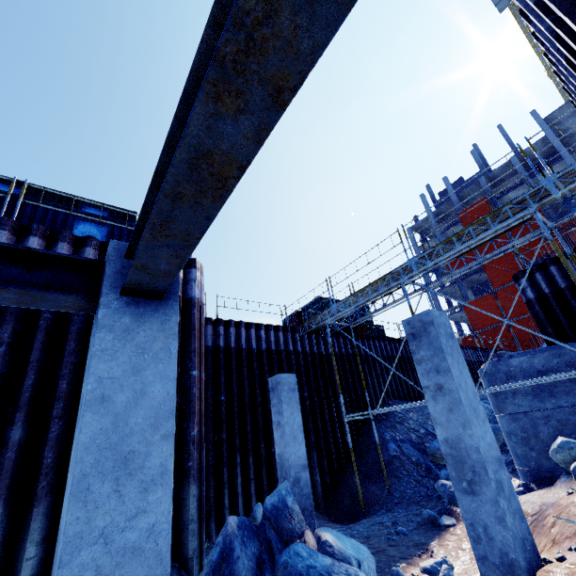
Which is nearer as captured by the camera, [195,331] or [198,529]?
[198,529]

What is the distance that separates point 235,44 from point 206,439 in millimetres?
11574

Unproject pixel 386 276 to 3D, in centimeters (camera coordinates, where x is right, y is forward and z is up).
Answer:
(362, 1104, 42)

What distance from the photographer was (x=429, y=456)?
12.5m

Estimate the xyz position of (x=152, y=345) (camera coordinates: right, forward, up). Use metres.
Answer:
(-1.10, 2.46, -0.47)

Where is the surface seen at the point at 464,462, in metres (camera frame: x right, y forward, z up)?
(2.68, 4.53, -2.66)

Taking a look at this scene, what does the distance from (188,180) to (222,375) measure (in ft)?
36.6

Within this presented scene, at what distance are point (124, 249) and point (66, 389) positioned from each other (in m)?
4.70

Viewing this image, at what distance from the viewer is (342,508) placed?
1160cm

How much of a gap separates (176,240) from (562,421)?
10.9 meters

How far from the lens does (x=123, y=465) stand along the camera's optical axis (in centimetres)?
201

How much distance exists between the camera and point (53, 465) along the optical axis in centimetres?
519

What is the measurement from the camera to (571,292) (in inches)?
433

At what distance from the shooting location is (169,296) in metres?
2.73

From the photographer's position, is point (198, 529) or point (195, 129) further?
point (198, 529)

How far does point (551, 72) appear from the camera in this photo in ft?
173

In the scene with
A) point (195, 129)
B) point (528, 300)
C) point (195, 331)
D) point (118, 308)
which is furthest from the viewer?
point (528, 300)

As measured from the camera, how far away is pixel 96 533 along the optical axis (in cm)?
180

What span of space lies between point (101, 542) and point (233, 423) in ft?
33.2

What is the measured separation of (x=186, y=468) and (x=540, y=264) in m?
14.3

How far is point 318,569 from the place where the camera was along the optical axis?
4056 mm

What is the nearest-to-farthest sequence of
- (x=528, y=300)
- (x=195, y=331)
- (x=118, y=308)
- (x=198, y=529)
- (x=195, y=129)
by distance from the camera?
(x=195, y=129), (x=118, y=308), (x=198, y=529), (x=195, y=331), (x=528, y=300)

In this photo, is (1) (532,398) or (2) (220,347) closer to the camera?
(1) (532,398)
